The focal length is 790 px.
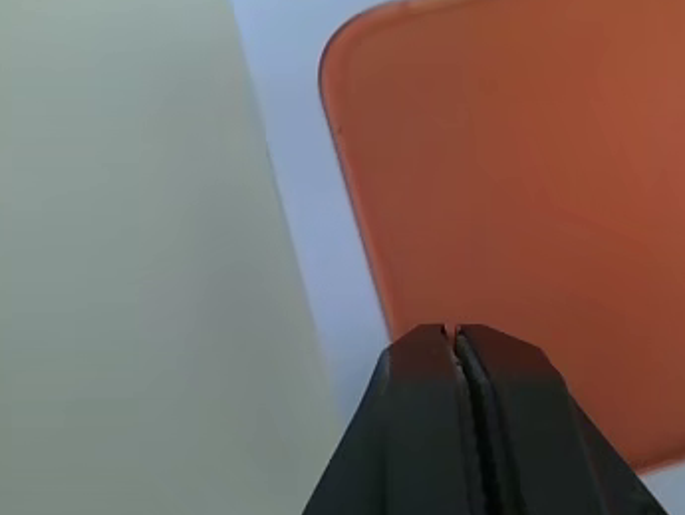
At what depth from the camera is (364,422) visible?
0.073 meters

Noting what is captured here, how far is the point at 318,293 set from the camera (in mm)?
107

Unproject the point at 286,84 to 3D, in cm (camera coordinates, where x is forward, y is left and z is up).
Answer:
(11.7, 0.8, 2.5)

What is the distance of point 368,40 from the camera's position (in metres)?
0.116

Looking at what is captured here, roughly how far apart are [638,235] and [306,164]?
47 millimetres

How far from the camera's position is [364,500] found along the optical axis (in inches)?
2.58

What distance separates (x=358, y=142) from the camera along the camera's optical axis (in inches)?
4.40

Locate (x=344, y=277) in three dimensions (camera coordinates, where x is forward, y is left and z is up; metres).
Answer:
(0.107, 0.000, -0.003)

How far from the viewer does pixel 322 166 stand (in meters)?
0.112

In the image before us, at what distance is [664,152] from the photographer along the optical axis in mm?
111

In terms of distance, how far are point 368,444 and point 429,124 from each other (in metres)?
0.056

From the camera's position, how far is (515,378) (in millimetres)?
74

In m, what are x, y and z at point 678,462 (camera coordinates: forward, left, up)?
(0.097, -0.043, -0.026)

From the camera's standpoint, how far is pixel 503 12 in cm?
11.8
